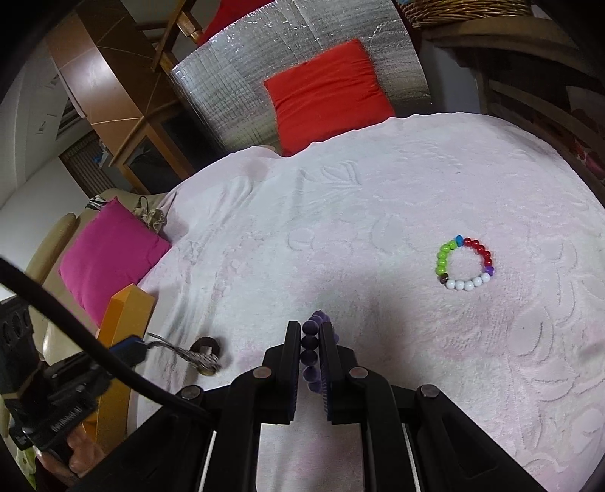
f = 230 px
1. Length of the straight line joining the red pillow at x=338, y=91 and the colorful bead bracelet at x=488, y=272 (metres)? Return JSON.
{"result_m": 0.720}
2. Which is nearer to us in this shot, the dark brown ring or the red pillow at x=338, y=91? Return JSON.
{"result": "dark brown ring"}
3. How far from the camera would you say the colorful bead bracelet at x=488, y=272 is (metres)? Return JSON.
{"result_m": 0.165}
